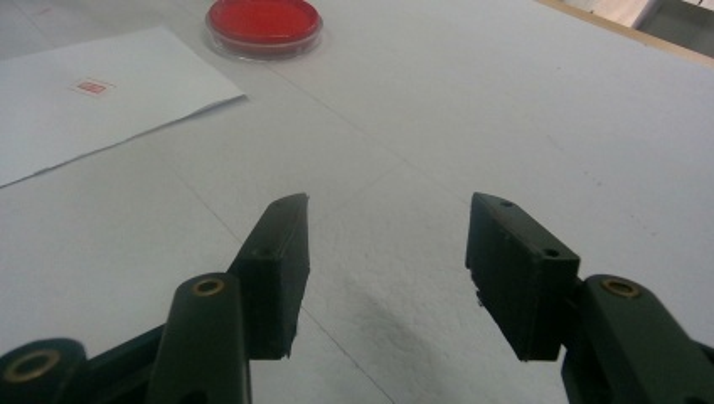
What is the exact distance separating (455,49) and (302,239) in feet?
0.799

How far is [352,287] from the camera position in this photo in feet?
0.466

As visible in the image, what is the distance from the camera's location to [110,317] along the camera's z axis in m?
0.124

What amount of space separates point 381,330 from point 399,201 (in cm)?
6.4

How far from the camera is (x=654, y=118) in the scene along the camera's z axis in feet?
0.811

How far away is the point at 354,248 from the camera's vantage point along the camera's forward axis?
15.3cm

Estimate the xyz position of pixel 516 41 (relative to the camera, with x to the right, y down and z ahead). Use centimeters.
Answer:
(13.2, -13.3, 30.1)

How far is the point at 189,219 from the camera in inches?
6.04

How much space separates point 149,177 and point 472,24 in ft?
0.929

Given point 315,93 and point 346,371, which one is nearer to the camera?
point 346,371

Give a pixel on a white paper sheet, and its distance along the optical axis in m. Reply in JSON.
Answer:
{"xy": [91, 101], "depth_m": 0.196}

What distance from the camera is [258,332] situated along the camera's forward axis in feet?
0.242

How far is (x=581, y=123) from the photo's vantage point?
0.234 metres

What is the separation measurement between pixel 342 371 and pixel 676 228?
0.181 m

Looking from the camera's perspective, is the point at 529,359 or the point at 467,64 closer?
the point at 529,359

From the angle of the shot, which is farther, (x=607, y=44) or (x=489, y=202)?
(x=607, y=44)

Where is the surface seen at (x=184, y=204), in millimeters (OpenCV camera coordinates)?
(-75, 1, 158)

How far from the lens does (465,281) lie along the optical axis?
0.488 ft
